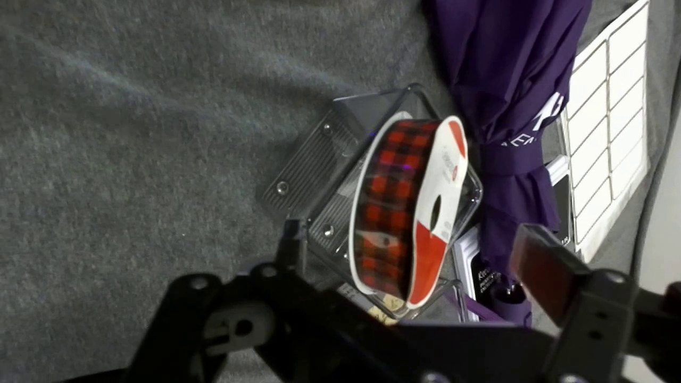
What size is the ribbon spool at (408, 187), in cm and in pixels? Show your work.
True size ≈ 8.0 cm
Opposite edges: (384, 292), (425, 120)
Apparent size = √((425 - 384)² + (292 - 120)²) = 177 px
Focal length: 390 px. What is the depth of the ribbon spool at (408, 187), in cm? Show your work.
Distance from the camera = focal length × true size / apparent size = 390 × 8.0 / 177 = 17.6 cm
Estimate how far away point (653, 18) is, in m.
0.537
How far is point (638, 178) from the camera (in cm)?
65.1
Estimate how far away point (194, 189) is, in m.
0.218
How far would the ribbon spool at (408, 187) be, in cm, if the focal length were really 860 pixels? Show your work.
Distance from the camera = focal length × true size / apparent size = 860 × 8.0 / 177 = 38.9 cm
